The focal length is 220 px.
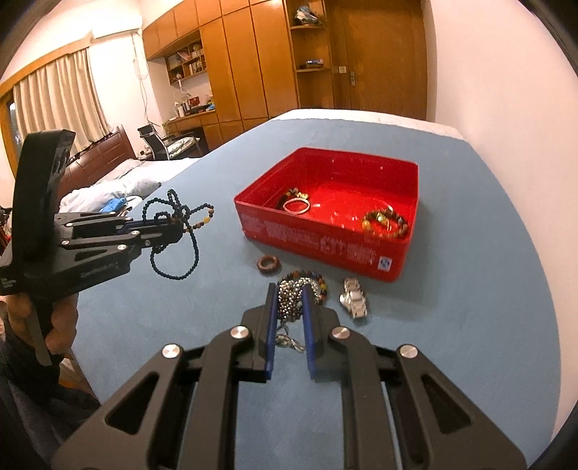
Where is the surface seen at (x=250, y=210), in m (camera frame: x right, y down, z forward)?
(-0.054, -0.037, 0.304)

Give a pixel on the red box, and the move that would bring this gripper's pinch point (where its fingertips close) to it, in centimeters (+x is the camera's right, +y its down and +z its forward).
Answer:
(325, 246), offset (4.3, -2.5, 14.2)

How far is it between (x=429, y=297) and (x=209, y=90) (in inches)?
142.72

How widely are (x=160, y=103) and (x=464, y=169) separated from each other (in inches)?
150.36

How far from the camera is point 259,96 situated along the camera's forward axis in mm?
2019

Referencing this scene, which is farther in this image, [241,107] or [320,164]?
[241,107]

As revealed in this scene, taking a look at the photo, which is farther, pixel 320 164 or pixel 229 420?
pixel 320 164

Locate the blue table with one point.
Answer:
(469,307)

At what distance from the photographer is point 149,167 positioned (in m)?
1.923

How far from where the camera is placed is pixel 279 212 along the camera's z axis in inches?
10.85

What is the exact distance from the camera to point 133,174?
1.874 meters

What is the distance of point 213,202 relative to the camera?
1.479ft

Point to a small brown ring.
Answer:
(268, 263)

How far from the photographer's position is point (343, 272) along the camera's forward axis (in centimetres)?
27.7

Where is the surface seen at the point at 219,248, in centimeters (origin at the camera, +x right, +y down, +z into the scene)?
(-11.1, 1.8, 34.0)

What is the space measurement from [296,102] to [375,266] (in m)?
2.178

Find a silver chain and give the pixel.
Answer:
(289, 300)

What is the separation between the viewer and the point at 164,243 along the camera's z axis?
17.0 cm

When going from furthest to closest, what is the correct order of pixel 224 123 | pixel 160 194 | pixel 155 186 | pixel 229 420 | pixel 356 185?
1. pixel 224 123
2. pixel 155 186
3. pixel 160 194
4. pixel 356 185
5. pixel 229 420

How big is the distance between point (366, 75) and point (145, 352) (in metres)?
2.776

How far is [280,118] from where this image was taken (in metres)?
1.020
